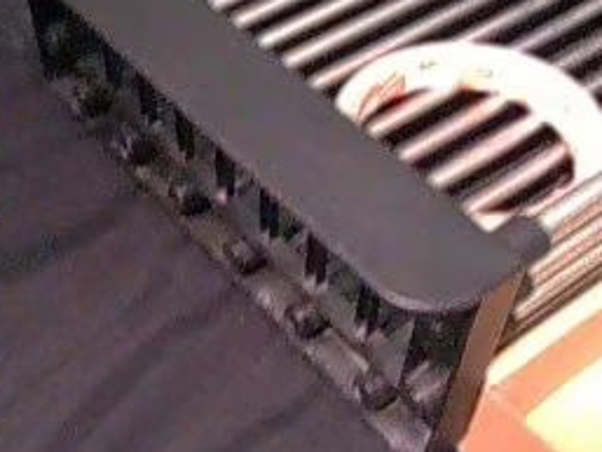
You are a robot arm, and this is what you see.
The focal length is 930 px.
Query: Depth comparison between point (207, 195) and point (329, 214): which is farther?
Result: point (207, 195)
Query: How much depth separates point (258, 244) from point (315, 76) in cm? Number only.
Result: 6.4
Query: If I drew a straight line from point (71, 69) to point (329, 214), how long would it be in cm? Number only.
Result: 19.1
Query: I need to know which of point (471, 329) and point (71, 69) is farther from the camera.
Result: point (71, 69)
Query: Is point (303, 270) nearer than 70 cm to the camera or not?
Result: yep
Query: need distance point (258, 244) to point (471, 329)
[cm] Number only.
Result: 10.3
Query: If you measured straight from point (315, 76) to point (303, 270) with a ruler, what would you get in cm? Number only.
Result: 9.8
